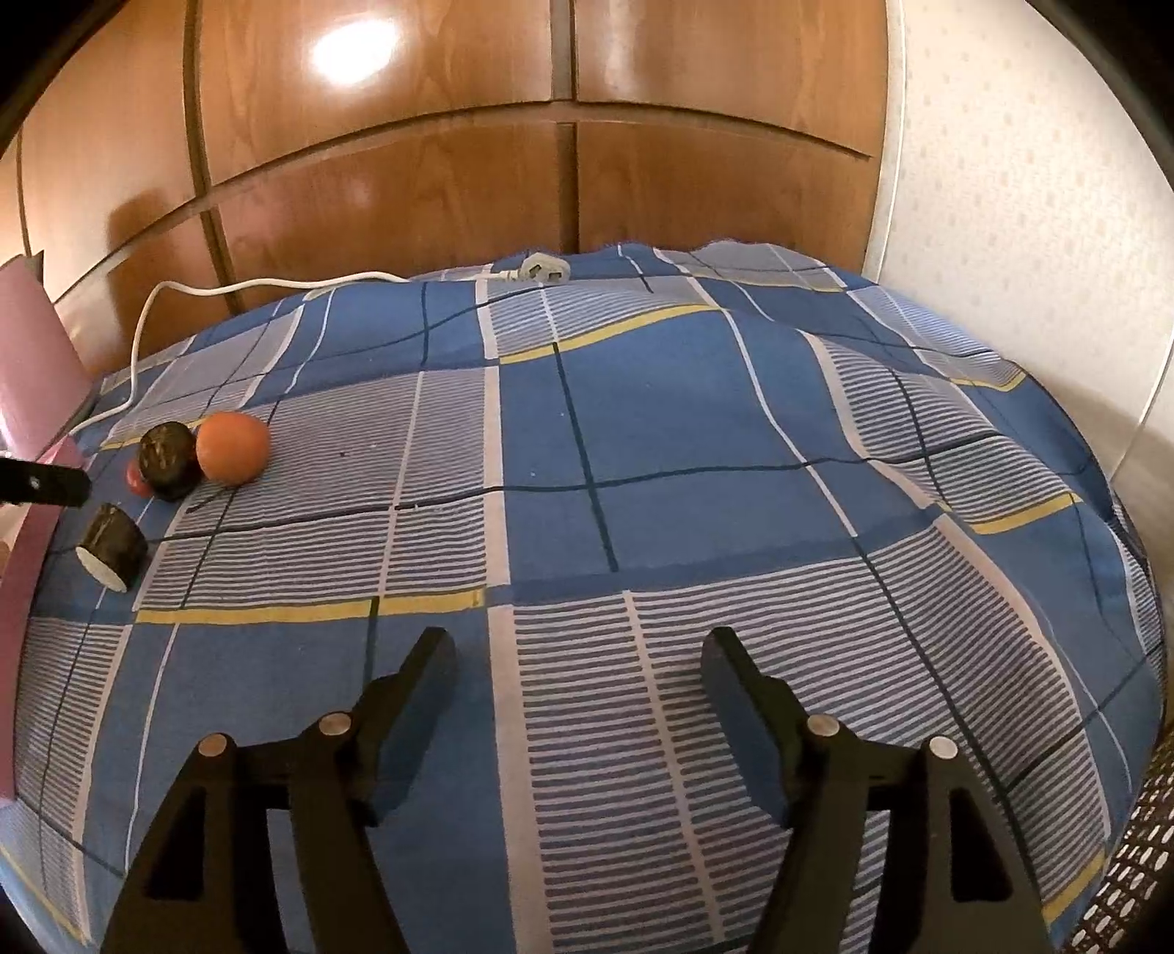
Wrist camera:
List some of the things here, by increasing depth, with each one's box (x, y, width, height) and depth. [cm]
- orange fruit: [196, 412, 75, 74]; 16.3 cm
- white power strip: [68, 252, 502, 185]; 30.4 cm

